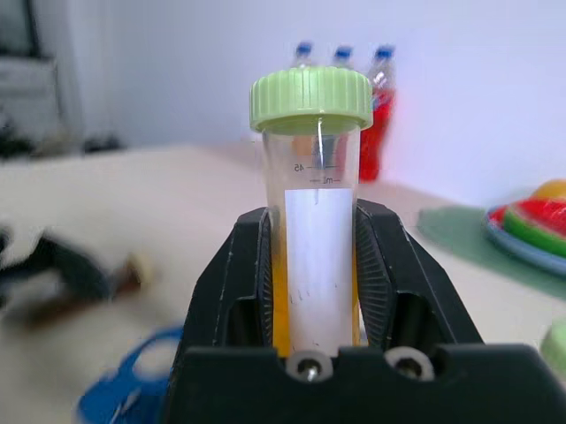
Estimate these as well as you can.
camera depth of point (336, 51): 27.7 inches
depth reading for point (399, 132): 28.1 inches
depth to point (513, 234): 18.3 inches
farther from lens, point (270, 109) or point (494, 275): point (494, 275)
